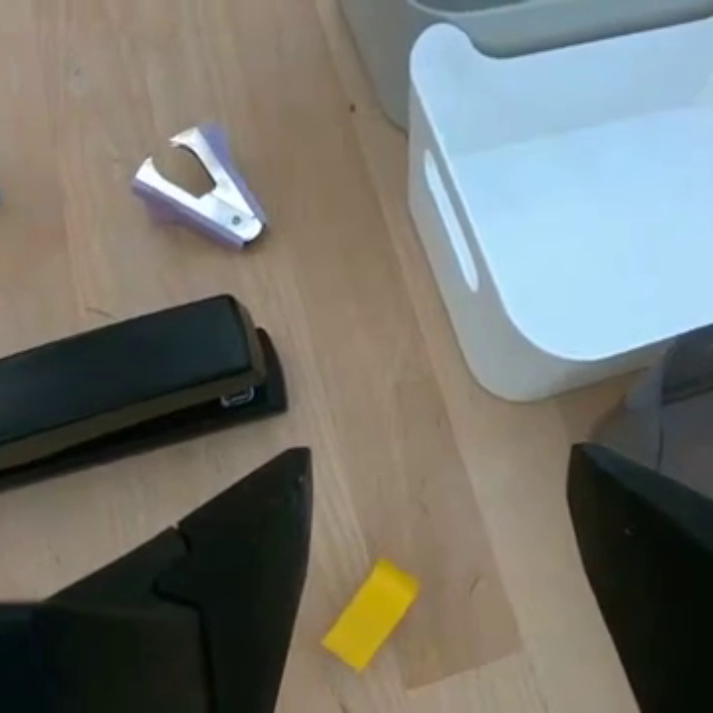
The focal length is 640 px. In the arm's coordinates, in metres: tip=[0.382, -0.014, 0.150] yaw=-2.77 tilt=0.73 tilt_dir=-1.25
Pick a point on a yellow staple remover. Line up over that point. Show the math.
Yellow staple remover: at (373, 609)
Going straight down, the gripper lands at: (387, 544)
Offset right in the image ≈ -0.006 m
Offset up in the image ≈ -0.023 m
Image right, in the arm's axes = (cos(yaw), sin(yaw)) = (cos(-2.77), sin(-2.77)) = (-0.932, -0.363)
Image up, in the arm's axes = (-sin(yaw), cos(yaw)) = (0.363, -0.932)
Move = offset right × image right + offset up × image up = -0.006 × (-0.932, -0.363) + (-0.023) × (0.363, -0.932) = (-0.003, 0.024) m
New position = tip + move = (0.382, -0.014) + (-0.003, 0.024) = (0.379, 0.010) m
Length of the move = √((-0.003)² + 0.024²) = 0.024 m
Lined up before moving (within 0.02 m)? 0.024 ≥ 0.02, so no
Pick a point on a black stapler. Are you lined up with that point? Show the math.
Black stapler: at (58, 428)
Going straight down, the gripper lands at: (387, 544)
Offset right in the image ≈ -0.111 m
Offset up in the image ≈ 0.032 m
Image right, in the arm's axes = (cos(yaw), sin(yaw)) = (cos(-2.77), sin(-2.77)) = (-0.932, -0.363)
Image up, in the arm's axes = (-sin(yaw), cos(yaw)) = (0.363, -0.932)
Move = offset right × image right + offset up × image up = -0.111 × (-0.932, -0.363) + 0.032 × (0.363, -0.932) = (0.115, 0.010) m
New position = tip + move = (0.382, -0.014) + (0.115, 0.010) = (0.497, -0.004) m
Length of the move = √(0.115² + 0.010²) = 0.115 m
Lined up (within 0.02 m)? 0.115 ≥ 0.02, so no
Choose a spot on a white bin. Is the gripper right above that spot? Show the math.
White bin: at (672, 179)
Going straight down, the gripper lands at: (387, 544)
Offset right in the image ≈ 0.143 m
Offset up in the image ≈ 0.174 m
Image right, in the arm's axes = (cos(yaw), sin(yaw)) = (cos(-2.77), sin(-2.77)) = (-0.932, -0.363)
Image up, in the arm's axes = (-sin(yaw), cos(yaw)) = (0.363, -0.932)
Move = offset right × image right + offset up × image up = 0.143 × (-0.932, -0.363) + 0.174 × (0.363, -0.932) = (-0.070, -0.214) m
New position = tip + move = (0.382, -0.014) + (-0.070, -0.214) = (0.312, -0.228) m
Length of the move = √((-0.070)² + (-0.214)²) = 0.225 m
Lined up (within 0.02 m)? 0.225 ≥ 0.02, so no
